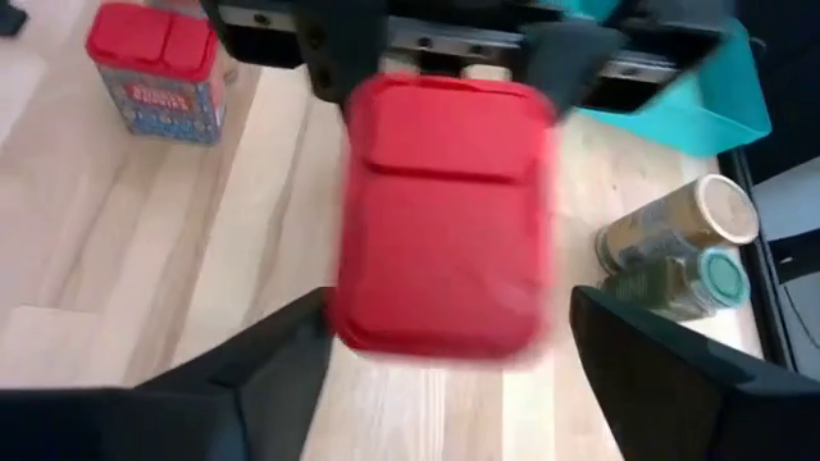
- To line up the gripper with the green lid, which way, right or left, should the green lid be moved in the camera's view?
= left
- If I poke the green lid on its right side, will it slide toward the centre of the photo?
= yes
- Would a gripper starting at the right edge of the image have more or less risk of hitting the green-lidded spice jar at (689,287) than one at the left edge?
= more
